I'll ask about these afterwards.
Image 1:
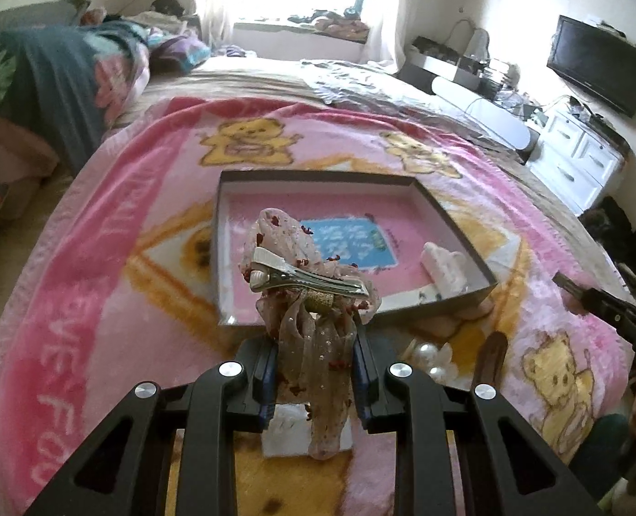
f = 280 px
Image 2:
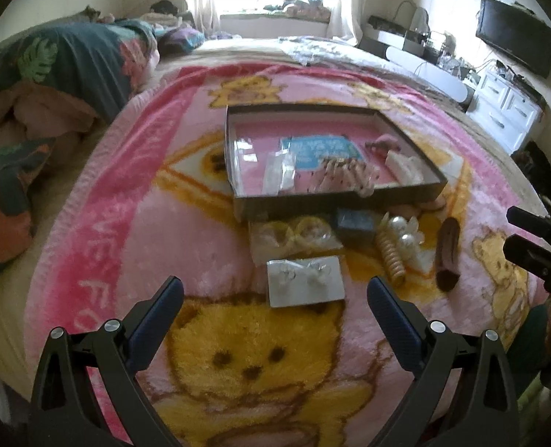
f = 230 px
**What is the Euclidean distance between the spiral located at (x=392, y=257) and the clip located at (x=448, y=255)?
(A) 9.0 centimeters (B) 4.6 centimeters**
A

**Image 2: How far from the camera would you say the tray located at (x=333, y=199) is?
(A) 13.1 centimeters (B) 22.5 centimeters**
B

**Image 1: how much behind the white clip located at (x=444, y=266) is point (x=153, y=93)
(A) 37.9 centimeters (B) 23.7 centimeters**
A

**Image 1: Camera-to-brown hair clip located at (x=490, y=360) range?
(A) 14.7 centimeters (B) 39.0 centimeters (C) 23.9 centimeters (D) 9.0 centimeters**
C

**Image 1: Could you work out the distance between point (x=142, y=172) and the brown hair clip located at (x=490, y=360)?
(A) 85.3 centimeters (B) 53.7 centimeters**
B

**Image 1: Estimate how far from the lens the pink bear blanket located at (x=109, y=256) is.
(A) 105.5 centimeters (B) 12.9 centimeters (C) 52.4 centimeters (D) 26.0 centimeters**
D

